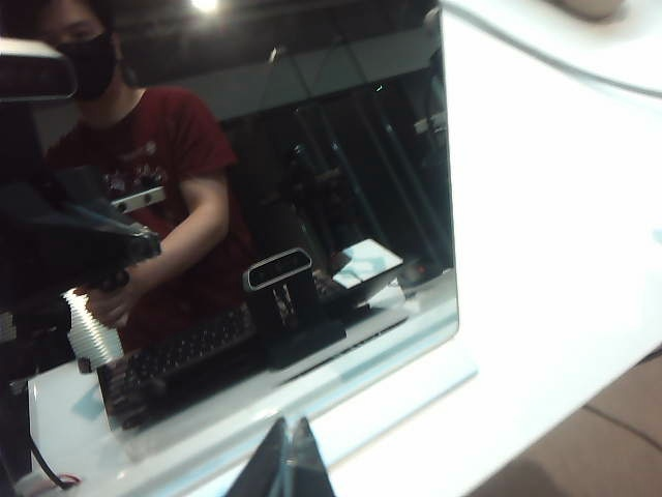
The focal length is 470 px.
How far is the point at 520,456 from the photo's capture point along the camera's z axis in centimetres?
21.1

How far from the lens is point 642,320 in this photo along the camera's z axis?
0.263m

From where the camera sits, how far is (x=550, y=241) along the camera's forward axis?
0.958 ft

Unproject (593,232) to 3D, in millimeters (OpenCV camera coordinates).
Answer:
(162, -11, 302)

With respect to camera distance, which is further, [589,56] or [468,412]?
[589,56]

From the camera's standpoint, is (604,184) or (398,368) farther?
(604,184)

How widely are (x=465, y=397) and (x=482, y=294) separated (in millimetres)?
61

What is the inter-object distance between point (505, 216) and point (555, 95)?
0.161 m

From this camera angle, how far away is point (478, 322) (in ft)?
0.820

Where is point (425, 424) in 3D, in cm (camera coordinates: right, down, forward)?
(3.9, 7.9, 21.4)

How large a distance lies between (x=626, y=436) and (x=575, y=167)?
0.192m

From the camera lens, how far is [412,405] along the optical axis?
21.7cm

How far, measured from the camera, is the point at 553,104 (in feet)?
1.266

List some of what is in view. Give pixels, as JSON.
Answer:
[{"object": "mirror", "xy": [310, 207]}]

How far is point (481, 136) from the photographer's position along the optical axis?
0.345m

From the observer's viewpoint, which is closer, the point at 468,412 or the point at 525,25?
the point at 468,412

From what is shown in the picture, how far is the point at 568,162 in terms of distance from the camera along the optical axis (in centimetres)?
34.4

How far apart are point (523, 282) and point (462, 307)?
4.4cm
